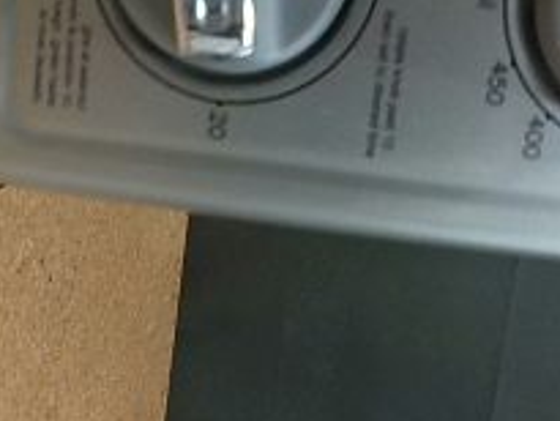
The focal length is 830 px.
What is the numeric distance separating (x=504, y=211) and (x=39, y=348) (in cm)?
25.5

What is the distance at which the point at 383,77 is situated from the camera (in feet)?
0.405

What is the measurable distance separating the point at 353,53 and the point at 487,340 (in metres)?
0.367

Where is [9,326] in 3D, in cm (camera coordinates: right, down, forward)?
(-9.9, 4.3, 31.1)

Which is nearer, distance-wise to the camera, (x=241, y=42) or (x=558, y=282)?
(x=241, y=42)

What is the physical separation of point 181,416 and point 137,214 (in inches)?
6.13

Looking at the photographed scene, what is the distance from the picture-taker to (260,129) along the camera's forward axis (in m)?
0.126

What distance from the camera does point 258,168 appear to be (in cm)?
12.6

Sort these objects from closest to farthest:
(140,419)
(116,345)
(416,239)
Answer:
(416,239) → (116,345) → (140,419)

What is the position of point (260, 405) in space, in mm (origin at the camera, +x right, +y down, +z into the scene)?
(-11, 117, 499)

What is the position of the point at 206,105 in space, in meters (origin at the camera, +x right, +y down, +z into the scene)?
(-0.011, -0.016, 0.126)

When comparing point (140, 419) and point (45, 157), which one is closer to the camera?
point (45, 157)

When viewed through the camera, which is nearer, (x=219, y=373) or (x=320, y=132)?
(x=320, y=132)

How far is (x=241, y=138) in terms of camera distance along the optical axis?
0.126 metres

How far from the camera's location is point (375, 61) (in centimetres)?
12.3

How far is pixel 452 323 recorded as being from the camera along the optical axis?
46.6cm

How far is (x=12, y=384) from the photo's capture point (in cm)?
31.9

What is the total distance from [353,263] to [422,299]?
44mm

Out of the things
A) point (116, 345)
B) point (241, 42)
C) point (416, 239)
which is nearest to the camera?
point (241, 42)

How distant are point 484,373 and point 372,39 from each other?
375 mm

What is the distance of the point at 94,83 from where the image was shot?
128mm

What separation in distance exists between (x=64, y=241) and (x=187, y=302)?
0.552ft

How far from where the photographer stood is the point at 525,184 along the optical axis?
12.4 cm
